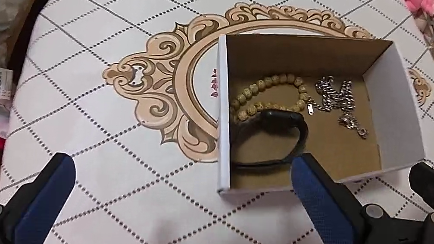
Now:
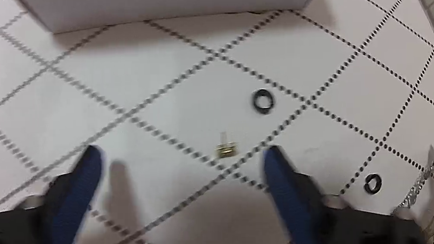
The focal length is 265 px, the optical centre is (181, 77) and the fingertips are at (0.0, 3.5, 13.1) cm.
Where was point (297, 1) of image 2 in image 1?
[382, 172]
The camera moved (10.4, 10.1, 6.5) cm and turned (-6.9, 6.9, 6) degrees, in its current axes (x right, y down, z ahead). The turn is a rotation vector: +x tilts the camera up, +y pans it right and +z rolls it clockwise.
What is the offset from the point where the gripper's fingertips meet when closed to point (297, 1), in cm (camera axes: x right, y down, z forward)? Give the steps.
In image 1: (382, 172)
Lens distortion: too large to triangulate
Depth by eye ≈ 15.9 cm
Right of the camera ≈ 7.7 cm
Down from the camera ≈ -5.0 cm
From the fingertips = (right, down, depth) - fingertips = (7.7, -5.0, 15.9) - (0.0, 3.5, 13.1) = (7.7, -8.5, 2.8) cm
Would closing now pinch that exact spot? no
